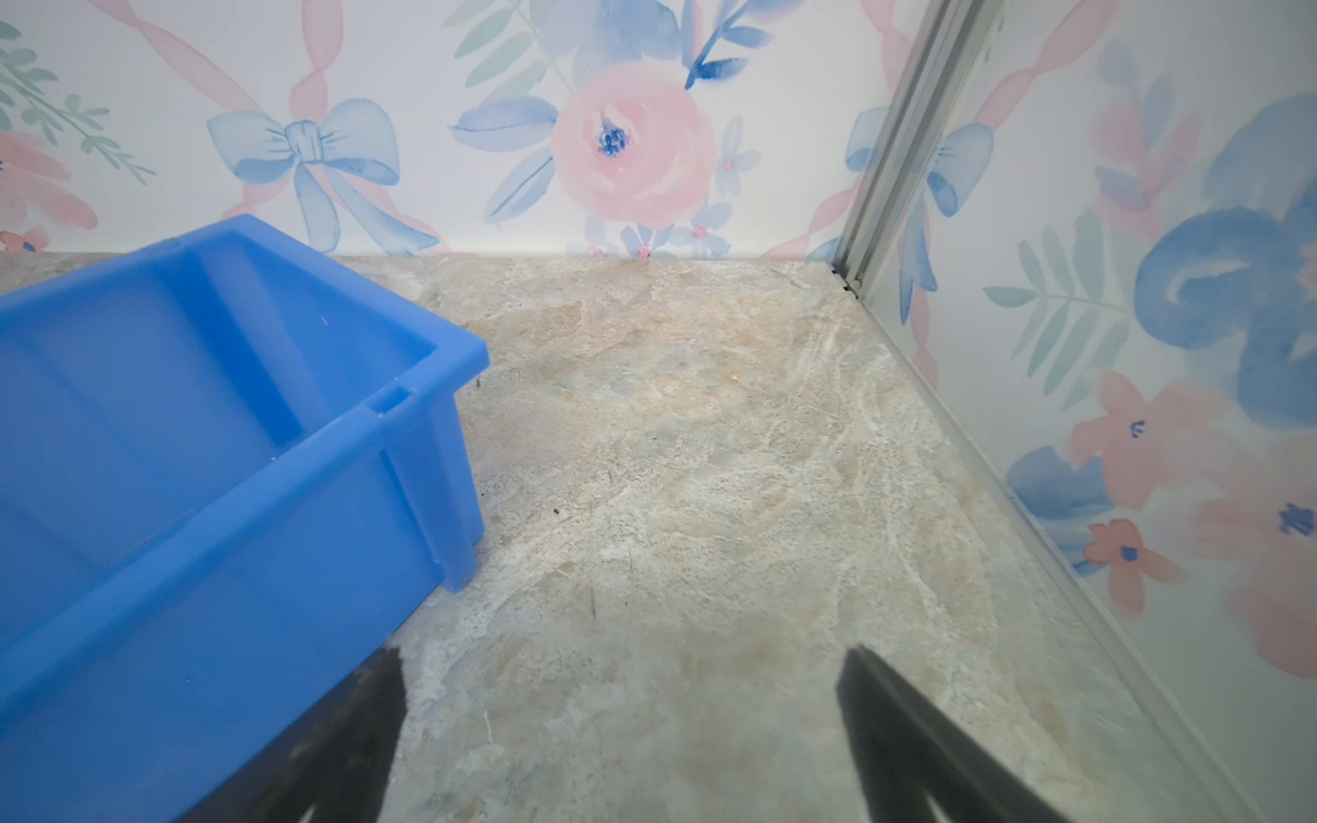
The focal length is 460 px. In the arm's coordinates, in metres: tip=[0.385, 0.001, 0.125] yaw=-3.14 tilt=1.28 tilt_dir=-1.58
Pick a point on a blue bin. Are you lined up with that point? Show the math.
Blue bin: pixel (240, 509)
Going straight down, the gripper lands at: (607, 789)
Gap right in the picture ≈ -0.092 m
Gap up in the picture ≈ 0.032 m
Picture right, in the arm's axes = (cos(yaw), sin(yaw)) = (cos(-3.14), sin(-3.14)) = (-1.000, -0.002)
Picture up, in the arm's axes = (-sin(yaw), cos(yaw)) = (0.002, -1.000)
Move = gap right × picture right + gap up × picture up = -0.092 × (-1.000, -0.002) + 0.032 × (0.002, -1.000) = (0.092, -0.032) m
Goal = tip + move = (0.385, 0.001) + (0.092, -0.032) = (0.477, -0.031) m
Distance to move = √(0.092² + (-0.032)²) = 0.097 m
Lined up (within 0.02 m)? 0.097 ≥ 0.02, so no
